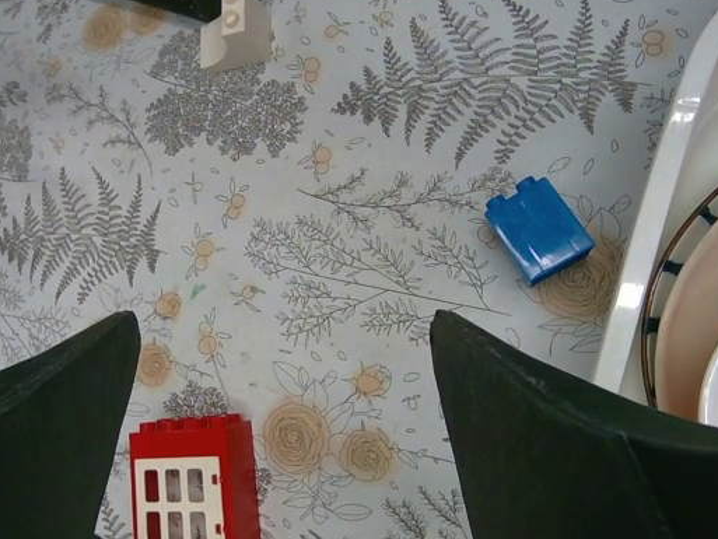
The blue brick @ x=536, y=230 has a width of 3 cm.
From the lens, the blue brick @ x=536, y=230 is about 25 cm away.
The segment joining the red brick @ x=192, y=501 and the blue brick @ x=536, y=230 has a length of 22 cm.
